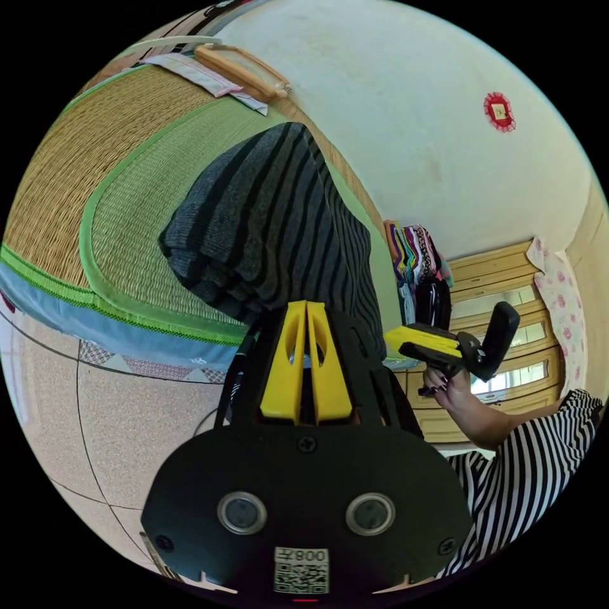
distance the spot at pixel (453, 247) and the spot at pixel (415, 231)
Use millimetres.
about 735 mm
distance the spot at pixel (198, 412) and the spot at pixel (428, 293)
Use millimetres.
about 1410 mm
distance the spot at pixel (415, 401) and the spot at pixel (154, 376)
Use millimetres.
about 2175 mm
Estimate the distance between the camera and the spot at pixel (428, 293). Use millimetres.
about 988 mm
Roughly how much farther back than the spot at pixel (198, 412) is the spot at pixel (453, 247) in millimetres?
about 762 mm
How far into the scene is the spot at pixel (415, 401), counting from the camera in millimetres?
about 1564 mm
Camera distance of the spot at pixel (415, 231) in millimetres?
about 1091 mm
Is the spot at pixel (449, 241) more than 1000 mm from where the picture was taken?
yes
